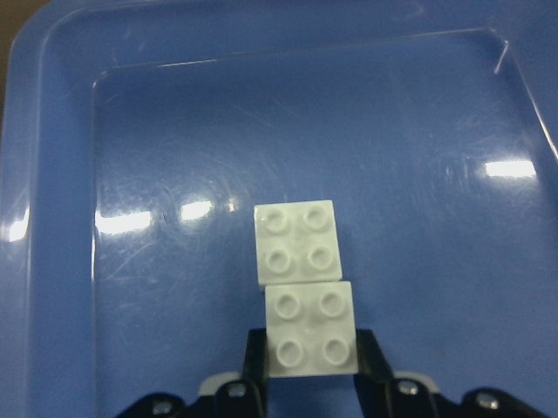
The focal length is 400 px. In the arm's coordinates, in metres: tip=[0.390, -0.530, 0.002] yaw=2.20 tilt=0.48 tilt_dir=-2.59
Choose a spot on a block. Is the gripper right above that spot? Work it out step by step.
Block: at (309, 317)
Spot straight below the gripper: (311, 357)
Error right in the picture ~ -0.003 m
Error up in the picture ~ 0.013 m
Picture right, in the arm's axes = (cos(yaw), sin(yaw)) = (cos(2.20), sin(2.20)) = (-0.589, 0.808)
Picture up, in the arm's axes = (-sin(yaw), cos(yaw)) = (-0.808, -0.589)
Move = error right * picture right + error up * picture up = -0.003 * (-0.589, 0.808) + 0.013 * (-0.808, -0.589) = (-0.009, -0.010) m
New position = tip + move = (0.390, -0.530) + (-0.009, -0.010) = (0.381, -0.540) m
Distance to move = sqrt((-0.009)**2 + (-0.010)**2) = 0.013 m
Lined up (within 0.02 m)? 0.013 < 0.02, so yes
